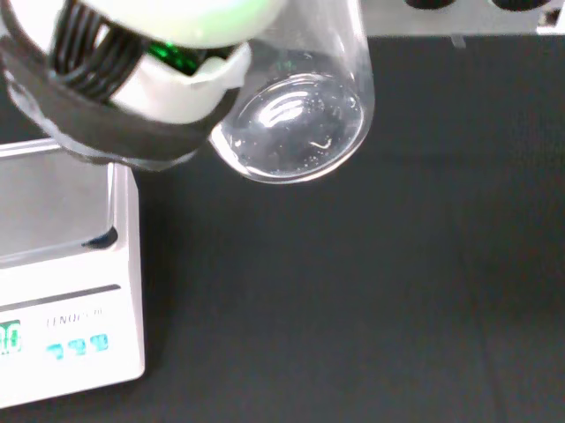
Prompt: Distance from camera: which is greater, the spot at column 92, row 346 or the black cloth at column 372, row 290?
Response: black cloth at column 372, row 290

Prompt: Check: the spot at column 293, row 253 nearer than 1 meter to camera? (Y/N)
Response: Y

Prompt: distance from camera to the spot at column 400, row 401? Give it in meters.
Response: 0.407

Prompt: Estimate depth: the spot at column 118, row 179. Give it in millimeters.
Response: 508

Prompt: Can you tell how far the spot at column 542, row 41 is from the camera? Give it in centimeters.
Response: 82.4

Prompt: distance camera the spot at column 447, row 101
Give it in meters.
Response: 0.707

